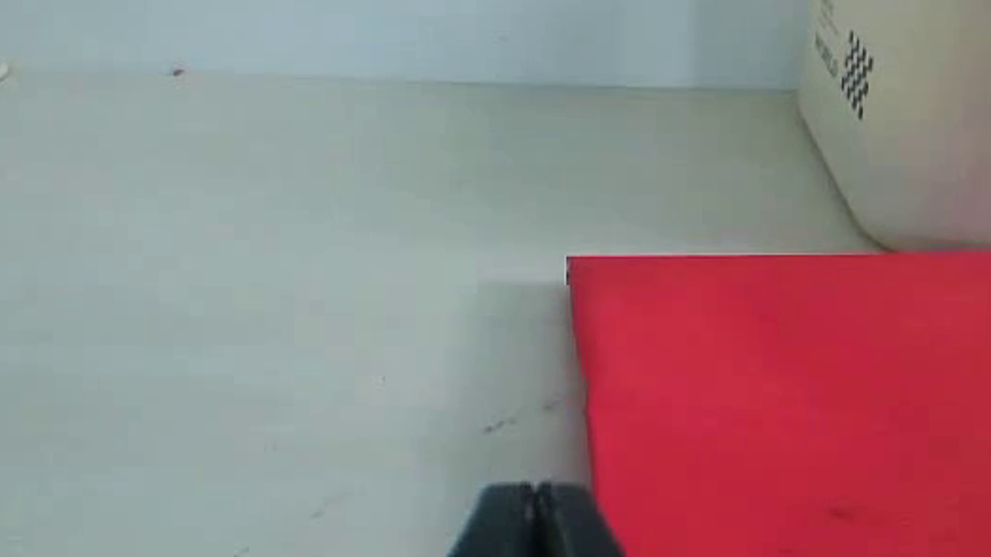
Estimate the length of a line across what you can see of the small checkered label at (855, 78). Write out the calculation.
True size ≈ 3.7 cm
Edge pixels: (851, 108), (862, 41)
Size in the image = √((862 − 851)² + (108 − 41)²) = 68 px
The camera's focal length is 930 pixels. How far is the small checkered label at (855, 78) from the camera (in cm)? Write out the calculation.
Depth = focal length × true size / size in the image = 930 × 3.7 / 68 = 50.6 cm
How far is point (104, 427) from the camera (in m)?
0.376
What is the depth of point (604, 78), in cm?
67.5
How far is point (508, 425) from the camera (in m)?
0.379
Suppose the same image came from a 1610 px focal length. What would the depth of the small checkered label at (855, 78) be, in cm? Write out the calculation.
Depth = focal length × true size / size in the image = 1610 × 3.7 / 68 = 87.6 cm
